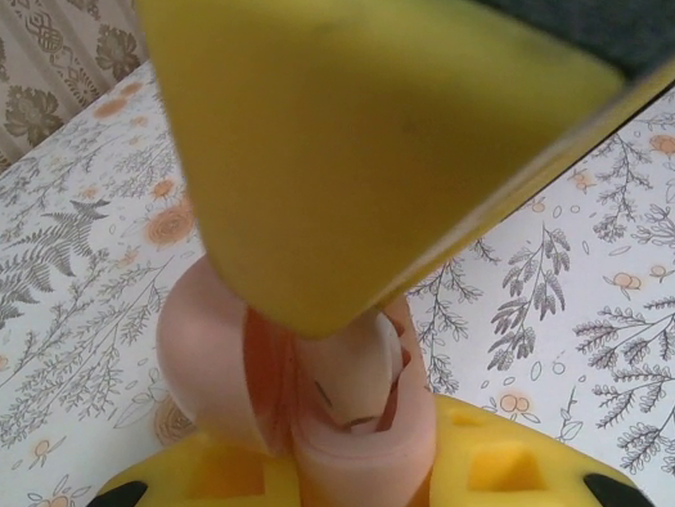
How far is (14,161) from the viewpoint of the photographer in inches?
22.32

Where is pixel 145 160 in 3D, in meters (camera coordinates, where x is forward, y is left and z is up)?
(0.491, 0.186, 0.091)

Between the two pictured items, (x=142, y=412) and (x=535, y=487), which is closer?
(x=535, y=487)

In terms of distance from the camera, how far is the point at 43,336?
0.360m

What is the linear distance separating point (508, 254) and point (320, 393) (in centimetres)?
26.7

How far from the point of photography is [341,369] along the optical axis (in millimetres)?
62

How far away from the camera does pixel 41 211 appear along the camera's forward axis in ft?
1.552

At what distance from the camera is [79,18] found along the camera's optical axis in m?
0.598

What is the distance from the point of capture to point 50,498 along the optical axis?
27.5 cm

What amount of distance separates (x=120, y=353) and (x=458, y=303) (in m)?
0.219

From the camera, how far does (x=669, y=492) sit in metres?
0.205

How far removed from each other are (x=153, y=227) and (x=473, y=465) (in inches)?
15.29

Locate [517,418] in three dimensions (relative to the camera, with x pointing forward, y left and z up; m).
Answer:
(0.241, -0.087, -0.080)

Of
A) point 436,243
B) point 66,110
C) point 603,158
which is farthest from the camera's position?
point 66,110

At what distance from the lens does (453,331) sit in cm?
28.2

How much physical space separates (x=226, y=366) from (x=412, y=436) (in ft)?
0.083

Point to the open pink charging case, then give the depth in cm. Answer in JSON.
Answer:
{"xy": [237, 355], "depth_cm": 5.8}

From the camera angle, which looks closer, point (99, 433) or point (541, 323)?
point (541, 323)
